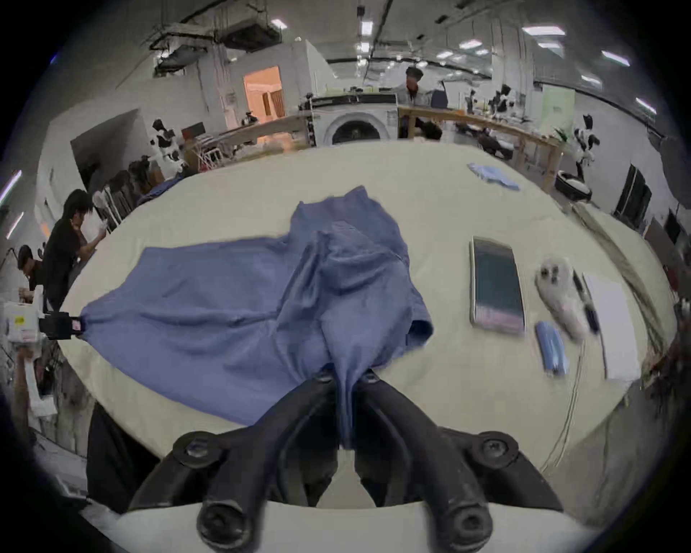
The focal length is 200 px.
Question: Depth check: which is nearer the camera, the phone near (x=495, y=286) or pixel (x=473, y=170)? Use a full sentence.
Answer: Of the phone near (x=495, y=286) and pixel (x=473, y=170), the lower depth value goes to the phone near (x=495, y=286).

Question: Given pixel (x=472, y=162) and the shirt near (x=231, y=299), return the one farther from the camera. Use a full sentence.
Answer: Of pixel (x=472, y=162) and the shirt near (x=231, y=299), the one farther from the camera is pixel (x=472, y=162).

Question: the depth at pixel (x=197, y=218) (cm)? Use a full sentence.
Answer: The camera is separated from pixel (x=197, y=218) by 46.1 centimeters.

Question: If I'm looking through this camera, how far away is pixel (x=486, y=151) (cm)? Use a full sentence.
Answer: From the viewpoint of this photo, pixel (x=486, y=151) is 281.5 centimeters away.

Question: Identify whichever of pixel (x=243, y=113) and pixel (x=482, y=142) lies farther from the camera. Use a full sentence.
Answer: Between pixel (x=482, y=142) and pixel (x=243, y=113), the one that lies farther from the camera is pixel (x=243, y=113).

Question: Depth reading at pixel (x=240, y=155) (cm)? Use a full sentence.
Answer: The distance between the lens and pixel (x=240, y=155) is 168.8 centimeters.

